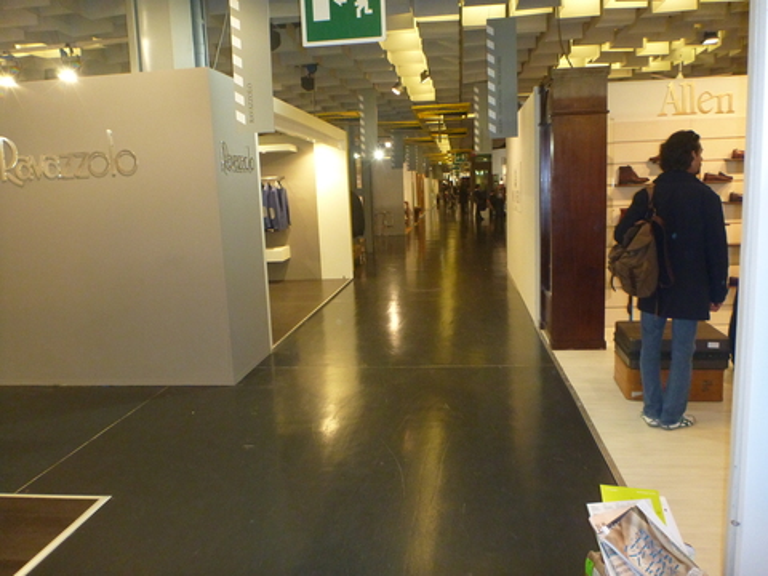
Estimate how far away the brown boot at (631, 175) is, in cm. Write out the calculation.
Edges: (617, 179), (649, 179)
Physical size across the view ≈ 31.8 cm
Apparent size = 649 − 617 = 32 px
Focal length ≈ 620 px
Depth = focal length × physical size / apparent size = 620 × 31.8 / 32 = 616.1 cm
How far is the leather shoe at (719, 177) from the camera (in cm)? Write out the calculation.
Edges: (702, 178), (732, 177)
Physical size across the view ≈ 28.7 cm
Apparent size = √((732 − 702)² + (178 − 177)²) = 30 px
Depth = focal length × physical size / apparent size = 620 × 28.7 / 30 = 593.1 cm
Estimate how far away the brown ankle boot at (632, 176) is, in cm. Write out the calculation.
Edges: (617, 178), (649, 178)
Physical size across the view ≈ 31.4 cm
Apparent size = 649 − 617 = 32 px
Depth = focal length × physical size / apparent size = 620 × 31.4 / 32 = 608.4 cm
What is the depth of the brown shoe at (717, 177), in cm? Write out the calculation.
Edges: (702, 178), (732, 176)
Physical size across the view ≈ 29.6 cm
Apparent size = √((732 − 702)² + (178 − 176)²) = 30 px
Depth = focal length × physical size / apparent size = 620 × 29.6 / 30 = 611.7 cm
